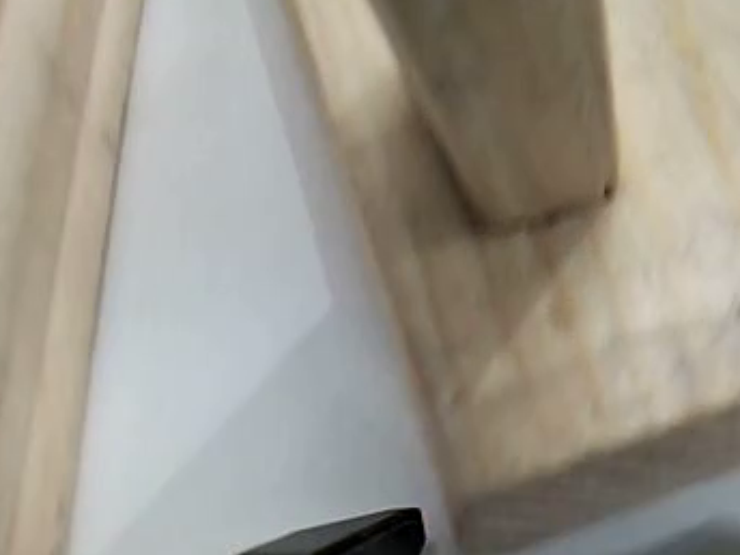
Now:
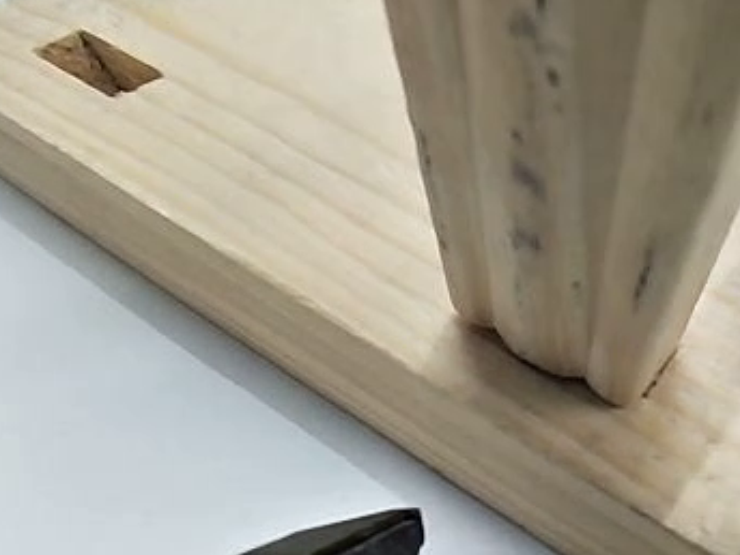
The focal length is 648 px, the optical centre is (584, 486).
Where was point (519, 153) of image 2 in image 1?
moved
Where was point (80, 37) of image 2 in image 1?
out of view
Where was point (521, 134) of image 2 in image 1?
moved
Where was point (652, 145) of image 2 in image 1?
moved
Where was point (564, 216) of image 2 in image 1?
moved
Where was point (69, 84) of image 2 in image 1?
out of view
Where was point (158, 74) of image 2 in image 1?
out of view
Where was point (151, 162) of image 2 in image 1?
out of view
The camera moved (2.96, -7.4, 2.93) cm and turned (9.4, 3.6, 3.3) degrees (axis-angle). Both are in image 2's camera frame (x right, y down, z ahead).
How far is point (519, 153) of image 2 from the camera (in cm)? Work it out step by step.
In image 1: it moved, so can't triangulate
Depth ≈ 6.9 cm
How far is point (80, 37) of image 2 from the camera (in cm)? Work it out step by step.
In image 1: out of view, so can't triangulate
Depth ≈ 15.2 cm
